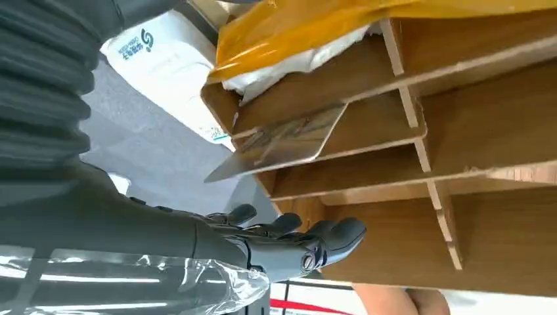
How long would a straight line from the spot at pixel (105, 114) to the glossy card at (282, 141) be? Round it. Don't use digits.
seventy-nine inches
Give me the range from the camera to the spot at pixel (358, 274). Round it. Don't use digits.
eight inches
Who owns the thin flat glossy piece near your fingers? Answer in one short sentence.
I can't tell from the photo who owns it.
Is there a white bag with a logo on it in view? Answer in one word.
Yes
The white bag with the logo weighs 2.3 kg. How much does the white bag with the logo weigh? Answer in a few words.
2.3 kg
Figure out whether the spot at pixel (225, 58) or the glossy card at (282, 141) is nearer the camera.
the glossy card at (282, 141)
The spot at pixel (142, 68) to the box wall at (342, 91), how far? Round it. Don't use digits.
six inches
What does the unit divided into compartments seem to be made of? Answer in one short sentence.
It seems to be made of wood or a wood-like board.
